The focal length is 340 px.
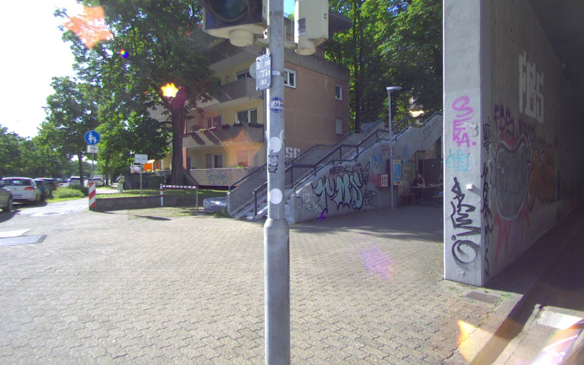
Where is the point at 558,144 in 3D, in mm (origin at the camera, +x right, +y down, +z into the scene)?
(7667, -1068, 10152)

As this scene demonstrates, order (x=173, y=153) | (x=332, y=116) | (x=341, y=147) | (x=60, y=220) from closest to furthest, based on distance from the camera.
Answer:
(x=60, y=220)
(x=341, y=147)
(x=173, y=153)
(x=332, y=116)

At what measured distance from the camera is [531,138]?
7.12 meters

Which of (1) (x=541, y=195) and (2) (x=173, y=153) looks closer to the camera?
(1) (x=541, y=195)

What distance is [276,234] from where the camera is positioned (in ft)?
26.4

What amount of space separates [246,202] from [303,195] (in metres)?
3.21

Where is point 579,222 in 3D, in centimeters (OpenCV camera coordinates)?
(841, 113, 1037)

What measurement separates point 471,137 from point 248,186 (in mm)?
8871

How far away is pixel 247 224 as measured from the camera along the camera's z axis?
32.0 ft

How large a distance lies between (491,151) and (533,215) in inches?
132

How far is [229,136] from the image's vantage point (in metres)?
22.6

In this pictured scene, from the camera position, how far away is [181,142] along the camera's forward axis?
2685 centimetres

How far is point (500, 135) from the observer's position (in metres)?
5.31

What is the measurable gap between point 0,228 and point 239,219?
6.97 meters

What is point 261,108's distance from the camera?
22712 millimetres

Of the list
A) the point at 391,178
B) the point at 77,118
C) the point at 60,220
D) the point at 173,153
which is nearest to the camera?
the point at 60,220

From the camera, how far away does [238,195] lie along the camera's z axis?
12.3 metres

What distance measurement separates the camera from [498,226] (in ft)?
17.0

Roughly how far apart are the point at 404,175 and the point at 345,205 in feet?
13.1

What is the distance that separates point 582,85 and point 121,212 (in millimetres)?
19297

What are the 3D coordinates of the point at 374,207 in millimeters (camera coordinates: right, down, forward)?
(3129, 911, 13105)

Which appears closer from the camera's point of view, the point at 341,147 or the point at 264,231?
the point at 264,231

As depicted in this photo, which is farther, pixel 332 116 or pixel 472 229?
pixel 332 116
